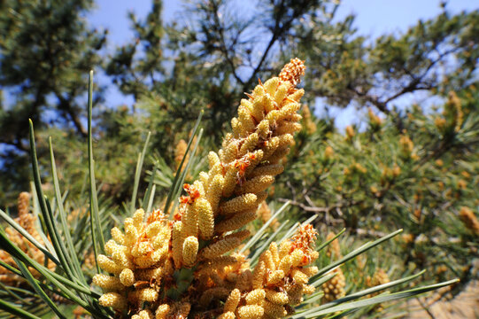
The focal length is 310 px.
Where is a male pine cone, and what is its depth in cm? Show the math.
Location: (240, 169)
Edges: (180, 267), (302, 61)
Apparent size = √((302 - 180)² + (267 - 61)²) = 239 px
Real size ≈ 7.8 cm
Depth = focal length · real size / apparent size = 310 · 7.8 / 239 = 10.1 cm
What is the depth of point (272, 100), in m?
0.107
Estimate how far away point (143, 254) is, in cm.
9.4
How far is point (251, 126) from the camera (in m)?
0.107
